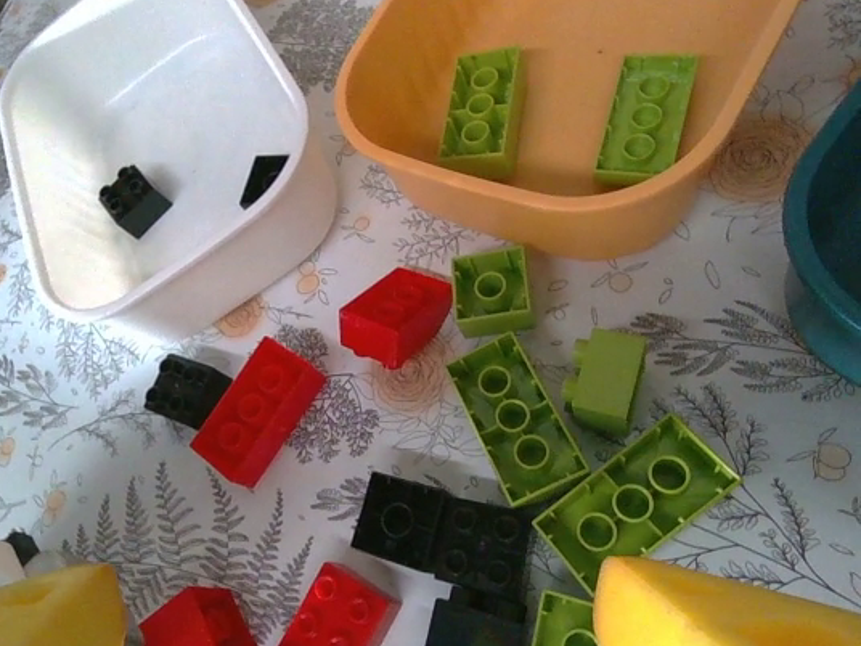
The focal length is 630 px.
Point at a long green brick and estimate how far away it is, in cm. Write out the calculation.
Location: (537, 460)
Endpoints: (479, 440), (552, 403)
Size in the image = √((552 − 479)² + (440 − 403)²) = 82 px
Real size ≈ 3.2 cm
Distance from the camera = focal length × real size / size in the image = 630 × 3.2 / 82 = 24.6 cm
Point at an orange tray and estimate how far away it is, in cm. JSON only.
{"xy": [577, 21], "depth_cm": 32.0}
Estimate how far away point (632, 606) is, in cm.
8.2
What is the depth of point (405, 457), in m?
0.277
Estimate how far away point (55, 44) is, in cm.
40.7
